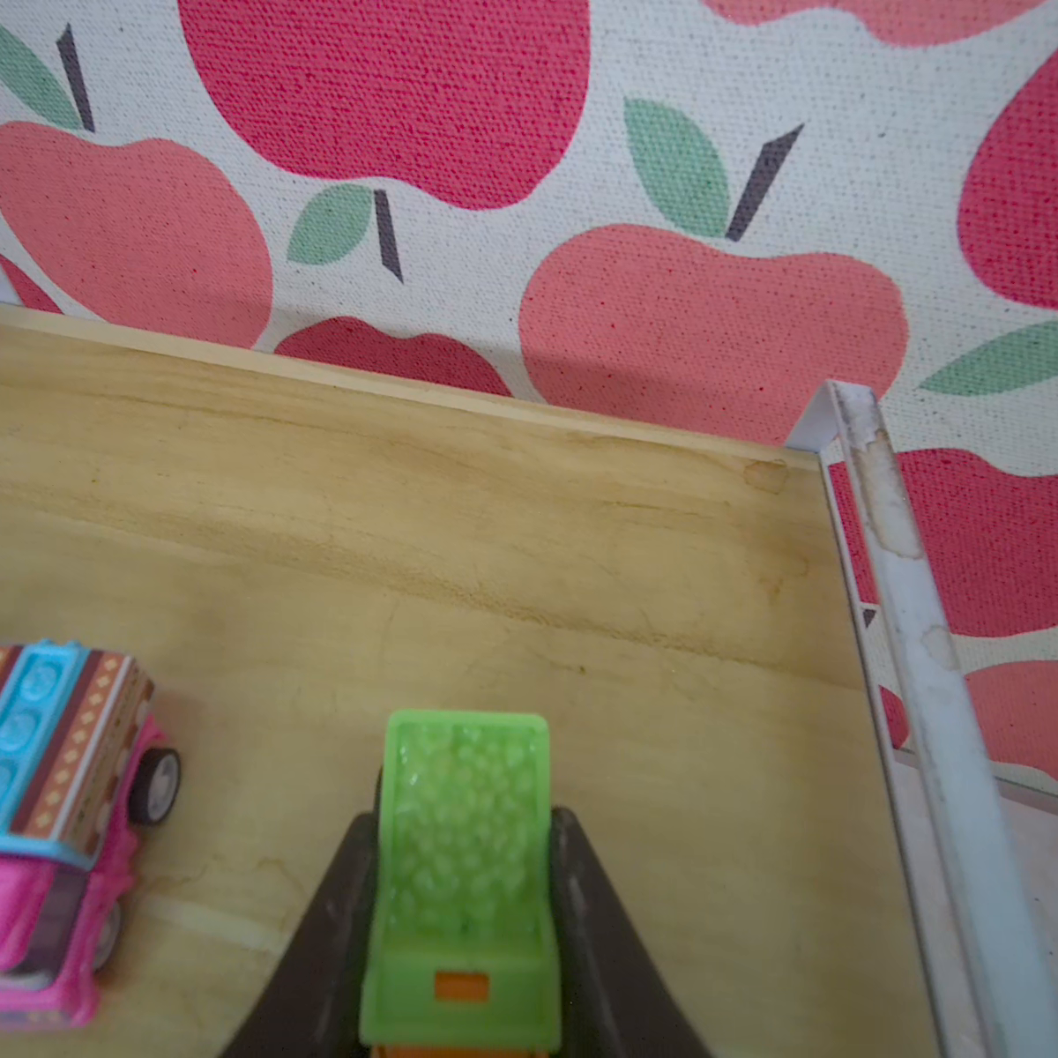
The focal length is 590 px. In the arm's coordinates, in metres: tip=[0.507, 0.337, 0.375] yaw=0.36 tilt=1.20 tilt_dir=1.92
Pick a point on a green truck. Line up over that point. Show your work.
Green truck: at (461, 890)
Where the gripper would land: (458, 847)
Gap right in the picture: about 0.000 m
Gap up in the picture: about -0.009 m
Picture right, in the arm's axes = (cos(yaw), sin(yaw)) = (cos(0.36), sin(0.36)) = (0.936, 0.352)
Picture up, in the arm's axes = (-sin(yaw), cos(yaw)) = (-0.352, 0.936)
Move = gap right * picture right + gap up * picture up = 0.000 * (0.936, 0.352) + (-0.009) * (-0.352, 0.936) = (0.003, -0.008) m
Goal = tip + move = (0.507, 0.337) + (0.003, -0.008) = (0.510, 0.329) m
Length of the move = sqrt(0.003^2 + (-0.008)^2) = 0.009 m
Lined up before moving (within 0.02 m)? 0.009 < 0.02, so yes
